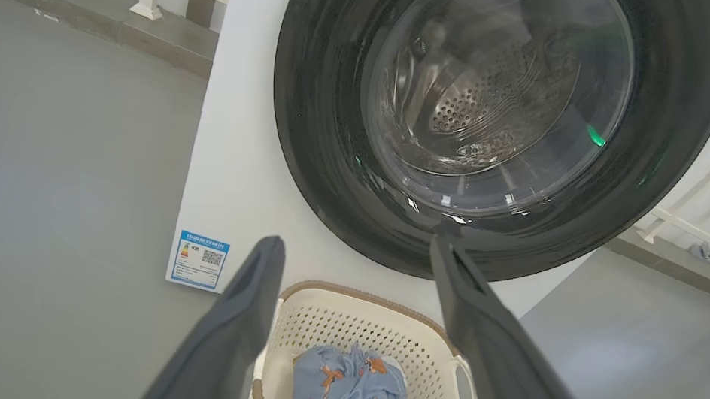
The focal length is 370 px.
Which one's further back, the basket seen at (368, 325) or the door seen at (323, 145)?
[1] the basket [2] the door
[1] the basket

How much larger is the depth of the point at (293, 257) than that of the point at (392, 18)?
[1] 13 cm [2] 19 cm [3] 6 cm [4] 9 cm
[2] 19 cm

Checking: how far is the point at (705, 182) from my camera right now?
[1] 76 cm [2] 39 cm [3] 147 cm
[3] 147 cm

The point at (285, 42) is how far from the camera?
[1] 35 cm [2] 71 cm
[1] 35 cm

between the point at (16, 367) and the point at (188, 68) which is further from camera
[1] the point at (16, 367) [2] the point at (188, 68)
[2] the point at (188, 68)

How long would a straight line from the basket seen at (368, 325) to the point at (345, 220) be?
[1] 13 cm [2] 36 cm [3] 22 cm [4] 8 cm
[3] 22 cm

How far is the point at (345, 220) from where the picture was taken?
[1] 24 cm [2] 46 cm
[2] 46 cm

